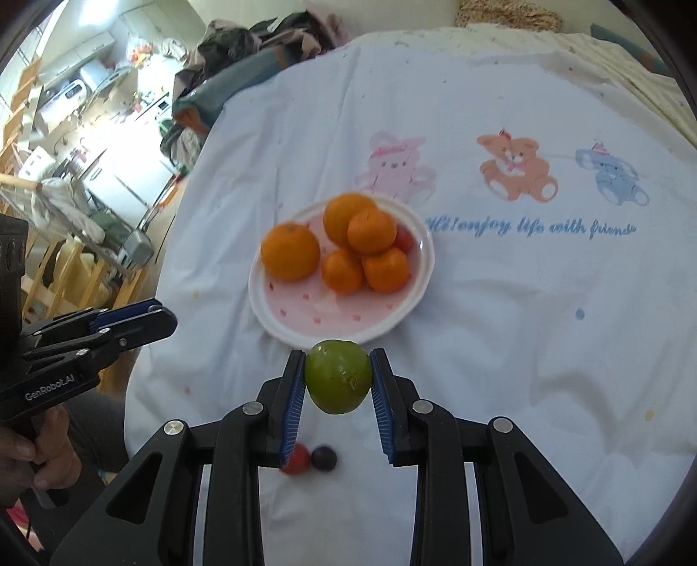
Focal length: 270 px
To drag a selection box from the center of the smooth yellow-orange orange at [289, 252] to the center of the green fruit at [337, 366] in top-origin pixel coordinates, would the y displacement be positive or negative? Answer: positive
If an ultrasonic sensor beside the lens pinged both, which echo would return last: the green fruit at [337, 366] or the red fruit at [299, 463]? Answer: the red fruit
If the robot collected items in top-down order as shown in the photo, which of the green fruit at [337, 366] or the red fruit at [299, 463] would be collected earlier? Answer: the green fruit
